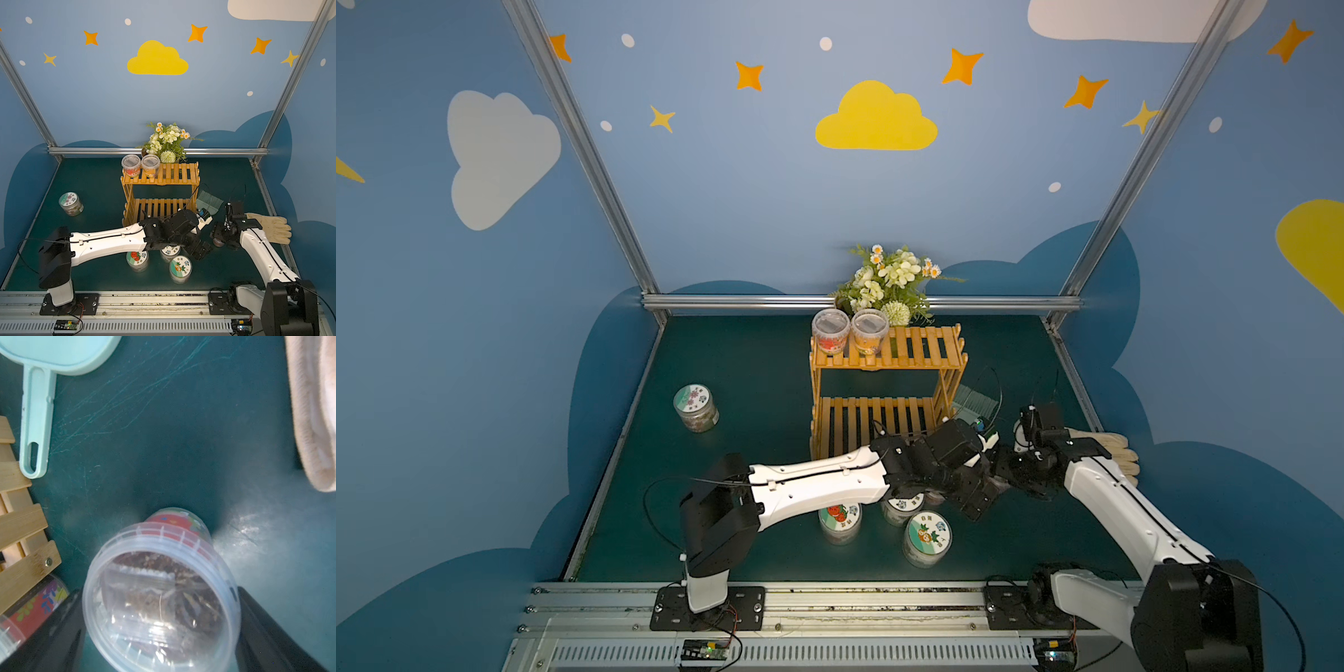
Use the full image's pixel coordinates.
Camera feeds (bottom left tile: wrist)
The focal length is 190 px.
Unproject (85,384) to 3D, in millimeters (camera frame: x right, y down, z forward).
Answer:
(-62, -84, 132)

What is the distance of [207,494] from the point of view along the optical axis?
14.0 cm

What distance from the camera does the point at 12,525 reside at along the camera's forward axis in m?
0.13

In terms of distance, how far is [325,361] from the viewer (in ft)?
0.34

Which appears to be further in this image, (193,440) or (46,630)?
(193,440)

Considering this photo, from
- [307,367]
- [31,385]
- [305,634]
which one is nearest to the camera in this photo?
[307,367]

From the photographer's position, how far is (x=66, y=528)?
0.16m

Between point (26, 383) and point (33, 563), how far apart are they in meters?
0.13

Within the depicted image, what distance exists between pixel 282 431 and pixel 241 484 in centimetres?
3.9

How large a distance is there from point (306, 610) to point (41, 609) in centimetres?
20.1

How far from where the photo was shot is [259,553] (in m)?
0.14

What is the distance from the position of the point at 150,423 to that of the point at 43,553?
0.432 feet

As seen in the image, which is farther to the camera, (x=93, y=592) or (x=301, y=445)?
(x=301, y=445)

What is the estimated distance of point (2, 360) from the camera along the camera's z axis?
13.5 centimetres

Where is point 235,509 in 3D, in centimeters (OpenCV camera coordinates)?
(4.8, 0.3, 14.0)

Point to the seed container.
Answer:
(162, 598)

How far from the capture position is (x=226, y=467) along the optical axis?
134 millimetres

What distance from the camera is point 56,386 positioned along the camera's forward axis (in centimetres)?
13.5
